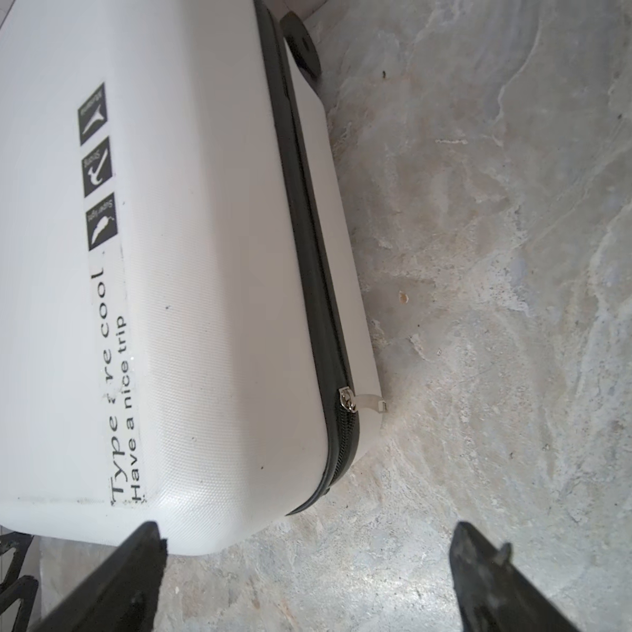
(1) Is the luggage at pixel [167, 300] positioned to the left or right of the gripper in this frame?
Solution: Compared with the jaws, the luggage at pixel [167, 300] is off to the left.
(2) Given the wrist camera frame, should the end effector be moved up or down to point directly at the luggage at pixel [167, 300]?
Solution: Per the wrist feed, pointing the jaws at the luggage at pixel [167, 300] needs a move up.
(3) How far must the end effector move forward until its tips are level with the luggage at pixel [167, 300]?
Solution: The forward offset of the luggage at pixel [167, 300] from the gripper's fingertips along the gripper's axis is 9.1 cm.
